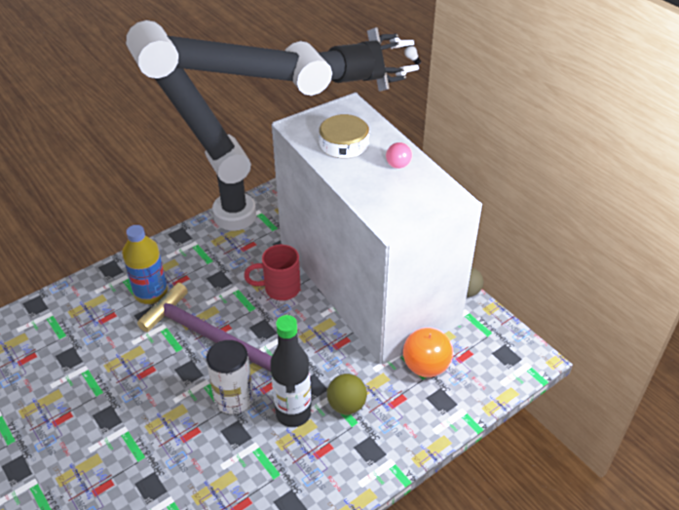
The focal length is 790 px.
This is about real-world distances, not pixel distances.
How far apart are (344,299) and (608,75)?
63.8cm

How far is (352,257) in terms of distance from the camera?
1.30m

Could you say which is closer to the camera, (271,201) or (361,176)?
(361,176)

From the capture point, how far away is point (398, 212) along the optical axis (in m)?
1.22

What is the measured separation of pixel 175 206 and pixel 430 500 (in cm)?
137.9

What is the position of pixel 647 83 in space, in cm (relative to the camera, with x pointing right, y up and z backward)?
(54.3, 30.3, -138.9)

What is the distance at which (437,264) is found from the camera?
1271mm

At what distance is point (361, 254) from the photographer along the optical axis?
1.26 m

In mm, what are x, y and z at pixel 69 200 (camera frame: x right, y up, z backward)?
(-968, 196, -2803)

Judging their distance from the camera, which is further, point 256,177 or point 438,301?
point 256,177

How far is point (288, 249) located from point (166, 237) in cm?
29.2

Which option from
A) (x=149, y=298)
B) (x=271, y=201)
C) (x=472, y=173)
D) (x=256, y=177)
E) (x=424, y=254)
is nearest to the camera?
(x=424, y=254)

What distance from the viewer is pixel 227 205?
5.202ft

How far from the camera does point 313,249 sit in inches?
56.76

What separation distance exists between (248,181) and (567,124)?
1.51 metres

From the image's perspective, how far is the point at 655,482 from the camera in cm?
203.2

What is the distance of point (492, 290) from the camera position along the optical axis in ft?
6.76

